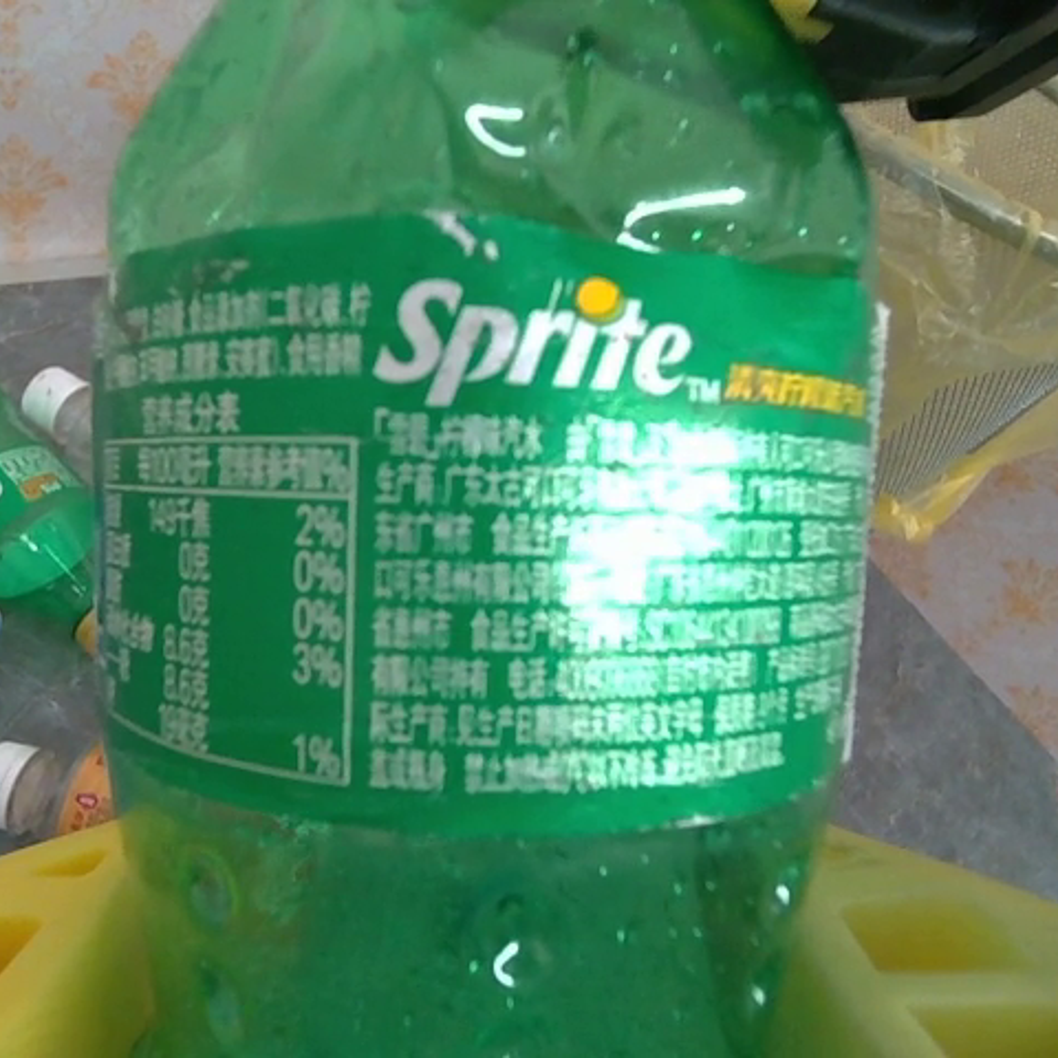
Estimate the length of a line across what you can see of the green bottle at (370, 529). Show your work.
Actual size ≈ 6.0 cm
Edges: (104, 529), (865, 529)
Size in the image = 865 - 104 = 761 px
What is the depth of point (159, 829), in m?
0.064
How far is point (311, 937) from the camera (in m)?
0.058
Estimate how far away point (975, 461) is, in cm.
35.6
